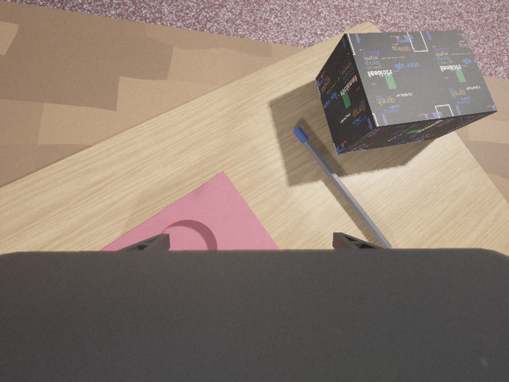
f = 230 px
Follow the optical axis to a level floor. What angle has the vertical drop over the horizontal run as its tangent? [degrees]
74
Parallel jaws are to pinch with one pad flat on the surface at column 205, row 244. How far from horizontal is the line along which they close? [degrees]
90
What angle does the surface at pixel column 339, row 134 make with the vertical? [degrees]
0
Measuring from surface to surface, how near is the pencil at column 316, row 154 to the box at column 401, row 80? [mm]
15
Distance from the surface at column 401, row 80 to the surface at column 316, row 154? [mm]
82
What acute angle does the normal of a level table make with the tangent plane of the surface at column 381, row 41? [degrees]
90
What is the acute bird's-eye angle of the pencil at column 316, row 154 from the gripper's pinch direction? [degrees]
53
